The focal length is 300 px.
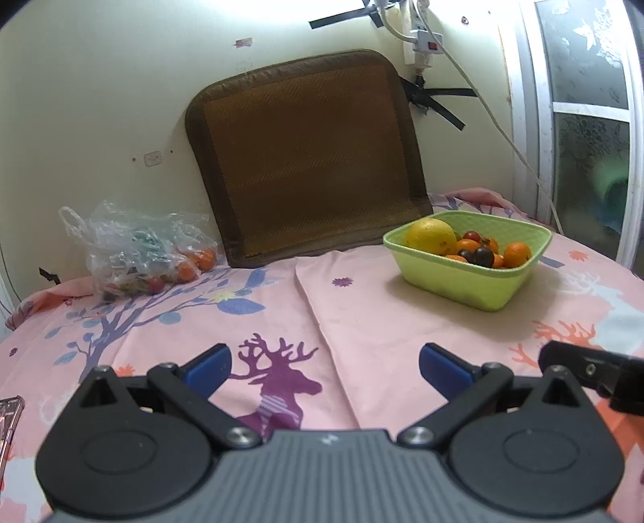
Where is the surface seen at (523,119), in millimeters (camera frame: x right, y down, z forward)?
(420, -341, 484)

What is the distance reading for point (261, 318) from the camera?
0.32m

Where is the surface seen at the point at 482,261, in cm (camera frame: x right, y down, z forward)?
(15.1, -1.5, 27.1)

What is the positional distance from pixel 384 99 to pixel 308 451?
20.88 inches

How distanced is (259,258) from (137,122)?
0.34m

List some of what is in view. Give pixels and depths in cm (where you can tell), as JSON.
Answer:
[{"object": "taped power strip", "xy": [423, 41], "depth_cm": 36.6}, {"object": "large yellow citrus", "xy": [431, 235], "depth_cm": 31.1}, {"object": "cable", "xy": [498, 126]}, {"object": "green basket", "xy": [474, 278], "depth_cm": 24.7}, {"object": "bed", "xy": [362, 304], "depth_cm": 31.3}, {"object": "clear bag", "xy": [133, 250]}]

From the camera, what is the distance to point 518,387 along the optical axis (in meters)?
0.08

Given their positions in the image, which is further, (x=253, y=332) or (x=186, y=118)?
(x=186, y=118)

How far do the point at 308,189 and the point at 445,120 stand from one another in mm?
306

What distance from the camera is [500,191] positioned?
58.5 cm

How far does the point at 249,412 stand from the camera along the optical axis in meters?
0.20

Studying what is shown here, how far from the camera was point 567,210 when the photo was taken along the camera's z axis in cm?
49.8

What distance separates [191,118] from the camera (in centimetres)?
40.9

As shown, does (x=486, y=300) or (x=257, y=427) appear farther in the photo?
(x=486, y=300)

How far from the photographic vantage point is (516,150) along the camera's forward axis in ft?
1.27

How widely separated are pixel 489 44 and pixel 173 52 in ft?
2.07

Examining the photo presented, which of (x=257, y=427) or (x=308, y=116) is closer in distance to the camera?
(x=257, y=427)

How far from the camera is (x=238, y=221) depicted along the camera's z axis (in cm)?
49.9
